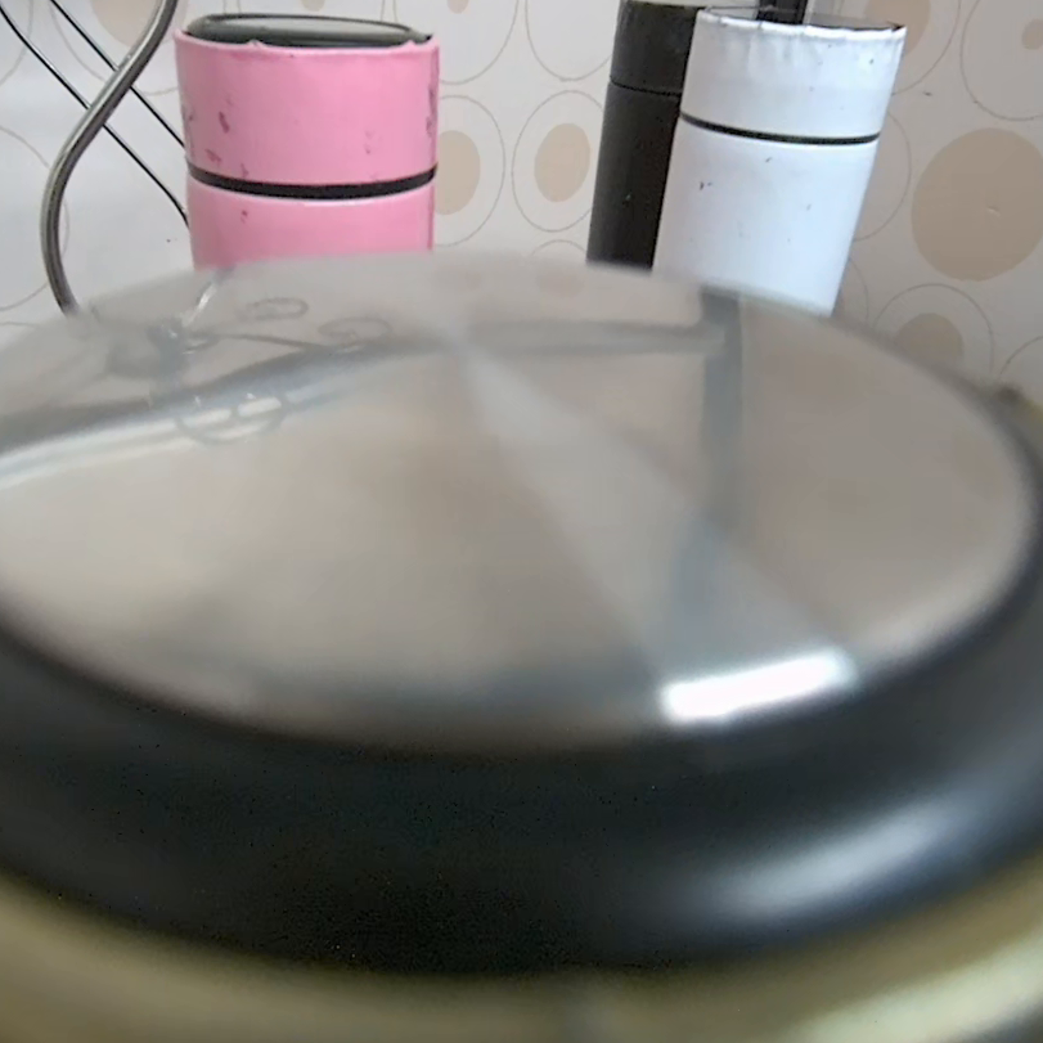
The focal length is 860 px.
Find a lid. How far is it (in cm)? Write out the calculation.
Location: (779, 81)
Edge pixels: (689, 67), (893, 84)
Apparent span = sqrt((893 - 689)**2 + (84 - 67)**2) = 205 px
Physical span ~ 6.0 cm
Distance from the camera = focal length * physical span / apparent span = 860 * 6.0 / 205 = 25.2 cm
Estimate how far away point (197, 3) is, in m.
0.526
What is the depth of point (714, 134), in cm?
27.2
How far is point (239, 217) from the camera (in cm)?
20.3
